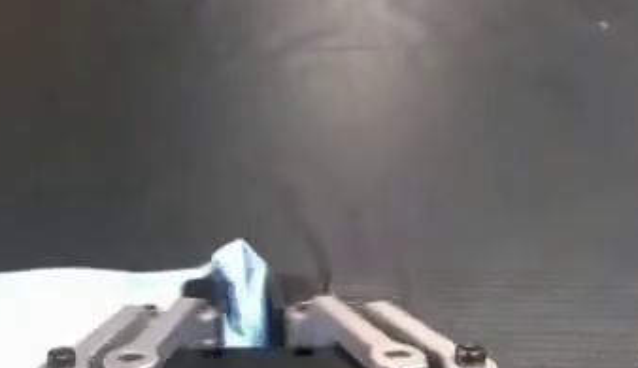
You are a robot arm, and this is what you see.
Give an estimate of the distance between pixel column 442, row 40 and pixel column 442, row 34. Answer in cm. Answer in JSON.
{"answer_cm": 0.6}

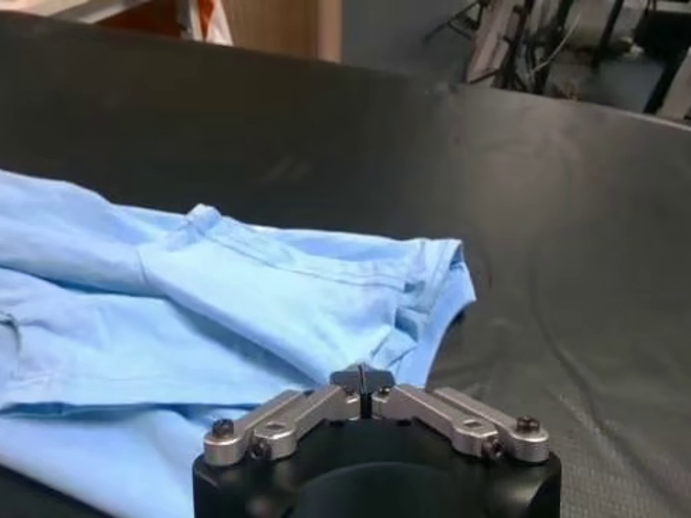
Give an estimate of the distance between pixel column 90, row 456 and pixel column 636, row 52. Answer in cm. Answer in JSON.
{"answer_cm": 389.5}

